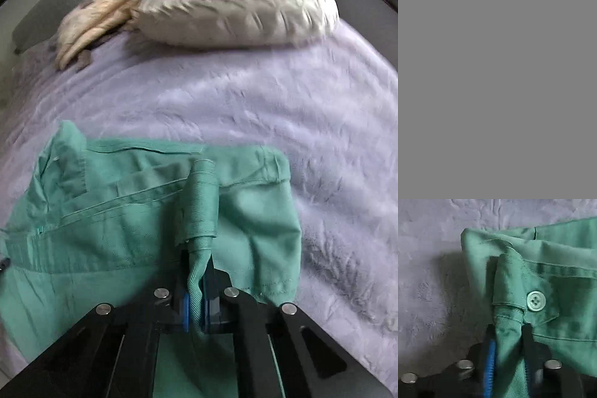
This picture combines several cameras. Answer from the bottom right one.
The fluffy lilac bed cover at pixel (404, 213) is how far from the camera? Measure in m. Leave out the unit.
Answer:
0.167
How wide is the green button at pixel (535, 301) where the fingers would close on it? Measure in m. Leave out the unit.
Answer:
0.014
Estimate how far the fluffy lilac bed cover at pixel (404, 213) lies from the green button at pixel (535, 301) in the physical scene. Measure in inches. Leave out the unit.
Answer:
6.5
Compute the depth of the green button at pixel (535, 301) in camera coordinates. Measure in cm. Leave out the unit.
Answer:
12.2
